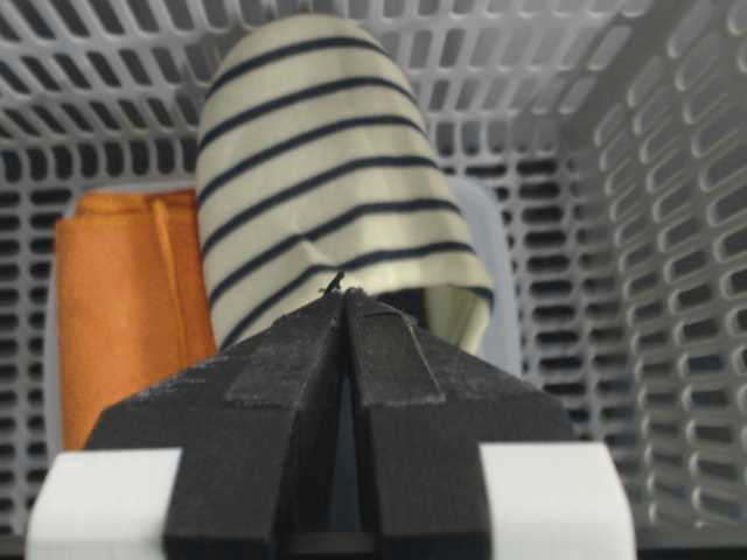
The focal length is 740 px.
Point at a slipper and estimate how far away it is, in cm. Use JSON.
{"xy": [327, 198], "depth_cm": 27.3}
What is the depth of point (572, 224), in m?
0.439
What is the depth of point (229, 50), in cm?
32.9
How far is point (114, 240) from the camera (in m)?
0.327
